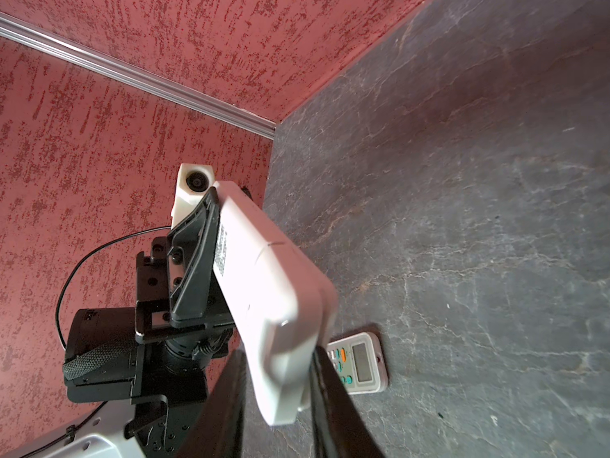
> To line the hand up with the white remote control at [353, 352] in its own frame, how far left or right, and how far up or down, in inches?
Right 3.8 in and down 8.1 in
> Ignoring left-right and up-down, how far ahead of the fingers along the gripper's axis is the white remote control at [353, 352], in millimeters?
156 mm
